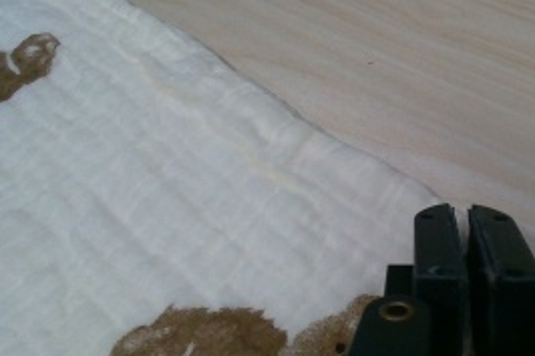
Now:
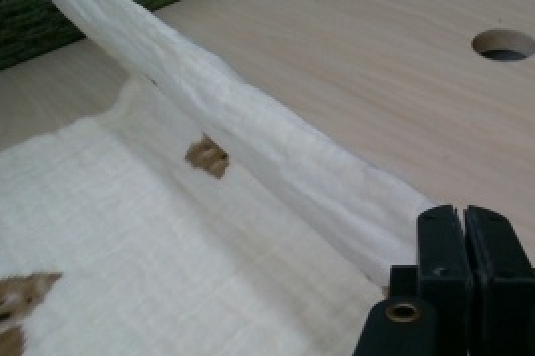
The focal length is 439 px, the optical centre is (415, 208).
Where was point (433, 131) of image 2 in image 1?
[357, 24]
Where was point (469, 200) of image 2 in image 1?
[410, 137]
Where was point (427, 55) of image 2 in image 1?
out of view
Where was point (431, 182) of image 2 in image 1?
[349, 110]
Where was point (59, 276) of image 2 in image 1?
out of view
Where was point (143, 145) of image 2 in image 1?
out of view
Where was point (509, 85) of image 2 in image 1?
out of view
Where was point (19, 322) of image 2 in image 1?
out of view
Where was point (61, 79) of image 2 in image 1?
out of view
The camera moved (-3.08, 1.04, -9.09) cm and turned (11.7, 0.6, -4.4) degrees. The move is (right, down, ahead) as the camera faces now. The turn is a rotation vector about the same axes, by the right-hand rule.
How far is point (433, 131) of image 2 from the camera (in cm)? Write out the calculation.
Match in image 1: (357, 24)
Lens distortion: small
With the camera's turn undone = (357, 24) rotated by (-11.7, -0.6, 4.4) degrees = (366, 118)
Shift in x = 366 - 433 = -67 px
Pixels from centre = 366 - 415 = -49 px
Depth = (focal length × move right - pixels from centre × move ahead) / shift = (439 × (-3.08) - (-49) × (-9.09)) / (-67) = (-1352.12 - 445.41) / (-67) = -1797.53 / (-67) = 26.8 cm
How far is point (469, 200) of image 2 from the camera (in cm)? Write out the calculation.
Match in image 1: (410, 137)
Lens distortion: small
With the camera's turn undone = (410, 137) rotated by (-11.7, -0.6, 4.4) degrees = (407, 227)
Shift in x = 407 - 469 = -62 px
Pixels from centre = 407 - 415 = -8 px
Depth = (focal length × move right - pixels from centre × move ahead) / shift = (439 × (-3.08) - (-8) × (-9.09)) / (-62) = (-1352.12 - 72.72) / (-62) = -1424.84 / (-62) = 23.0 cm
